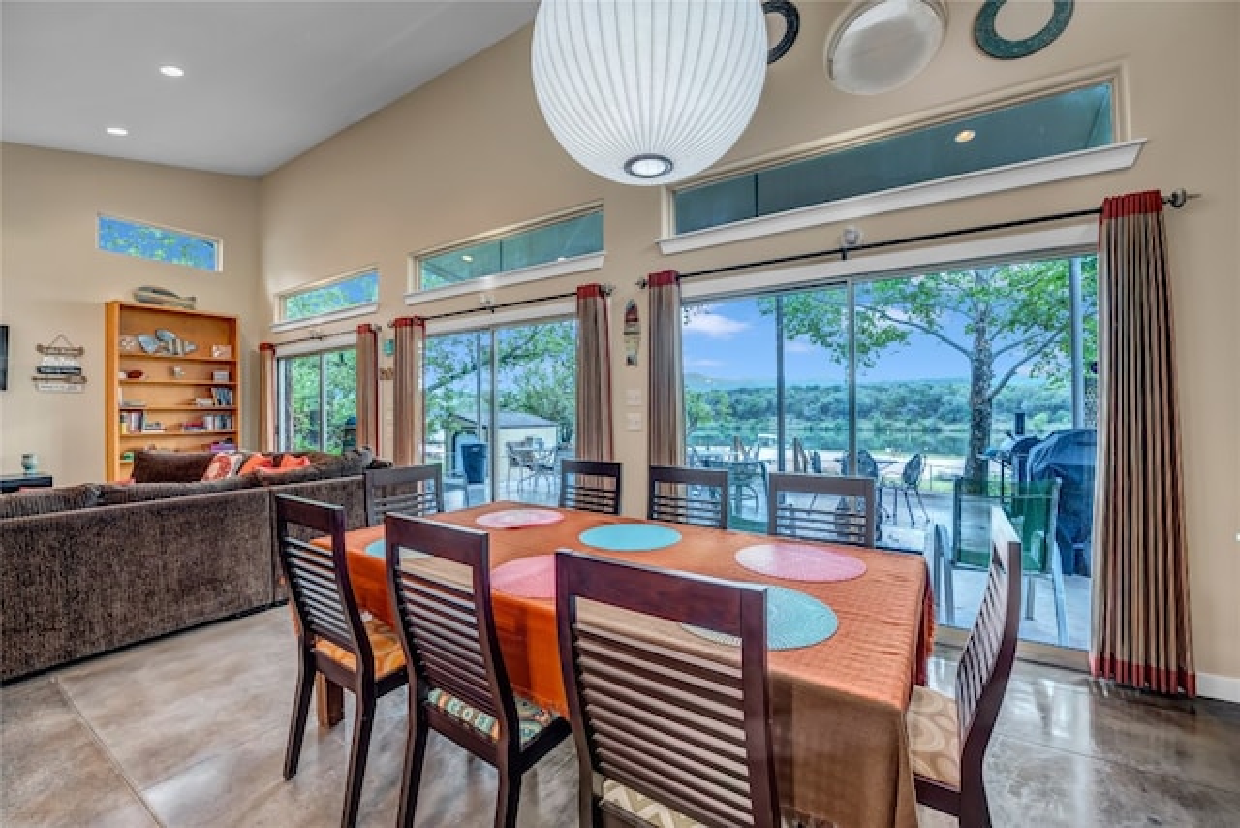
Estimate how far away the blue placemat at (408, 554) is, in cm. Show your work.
Endpoints: (365, 552), (427, 554)
Real size ≈ 22.6 cm
Size in pixels = sqrt((427 - 365)^2 + (554 - 552)^2) = 62 px
Focal length ≈ 540 px
Distance = focal length * real size / size in pixels = 540 * 22.6 / 62 = 196.8 cm
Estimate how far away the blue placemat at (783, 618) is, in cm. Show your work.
Endpoints: (684, 624), (828, 639)
Real size ≈ 35.9 cm
Size in pixels = sqrt((828 - 684)^2 + (639 - 624)^2) = 145 px
Distance = focal length * real size / size in pixels = 540 * 35.9 / 145 = 133.7 cm
